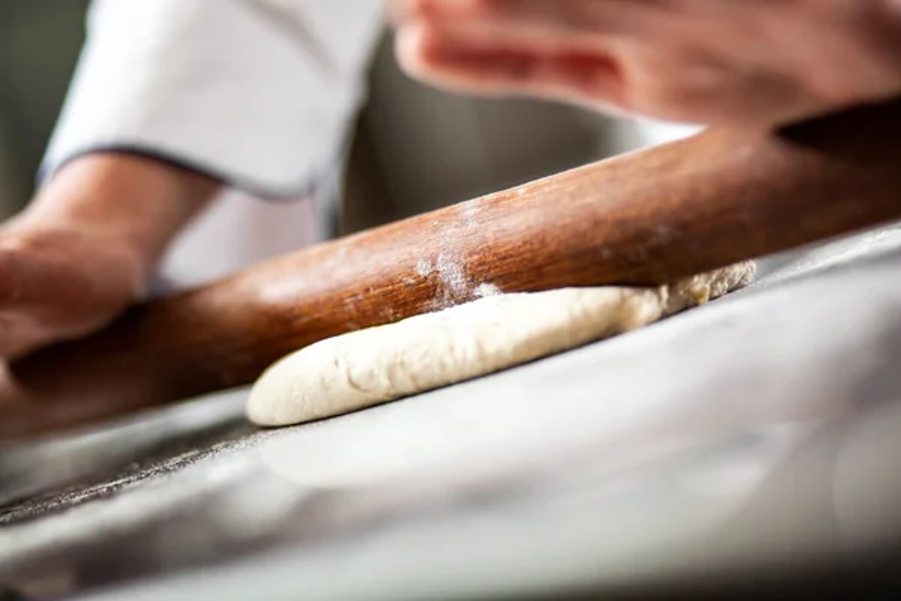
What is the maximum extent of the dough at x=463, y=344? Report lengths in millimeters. 200 mm
